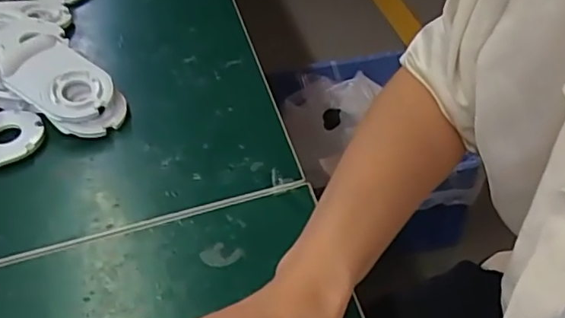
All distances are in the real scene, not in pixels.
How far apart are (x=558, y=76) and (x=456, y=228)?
34.7 cm

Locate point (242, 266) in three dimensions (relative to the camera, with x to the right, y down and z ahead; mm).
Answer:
(-25, 67, 355)

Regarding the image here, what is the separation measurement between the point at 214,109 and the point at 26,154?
145mm

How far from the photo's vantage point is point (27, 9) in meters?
0.574

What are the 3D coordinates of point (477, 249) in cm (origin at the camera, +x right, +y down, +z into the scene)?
(19.8, 9.3, 56.3)

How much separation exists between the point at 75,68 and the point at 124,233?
0.159m

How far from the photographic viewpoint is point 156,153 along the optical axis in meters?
0.432

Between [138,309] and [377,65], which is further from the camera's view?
[377,65]

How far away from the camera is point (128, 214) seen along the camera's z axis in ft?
1.295

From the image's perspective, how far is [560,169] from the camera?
246 mm

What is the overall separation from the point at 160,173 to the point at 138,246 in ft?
0.211

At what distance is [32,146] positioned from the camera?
44.1 centimetres

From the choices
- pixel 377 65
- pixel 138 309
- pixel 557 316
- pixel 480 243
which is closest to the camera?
pixel 557 316

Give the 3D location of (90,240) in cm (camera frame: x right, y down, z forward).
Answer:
(-12.7, 5.5, 38.2)

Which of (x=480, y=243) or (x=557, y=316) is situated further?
(x=480, y=243)

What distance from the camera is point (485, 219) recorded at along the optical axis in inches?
22.17

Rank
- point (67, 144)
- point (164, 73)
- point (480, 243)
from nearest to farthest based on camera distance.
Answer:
point (67, 144) < point (164, 73) < point (480, 243)

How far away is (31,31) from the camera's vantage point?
50.9 cm

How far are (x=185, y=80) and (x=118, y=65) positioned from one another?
0.210ft

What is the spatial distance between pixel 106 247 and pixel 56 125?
12.2cm

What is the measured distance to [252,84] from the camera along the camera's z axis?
0.486m

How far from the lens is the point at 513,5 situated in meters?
0.247

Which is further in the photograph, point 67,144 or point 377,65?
point 377,65
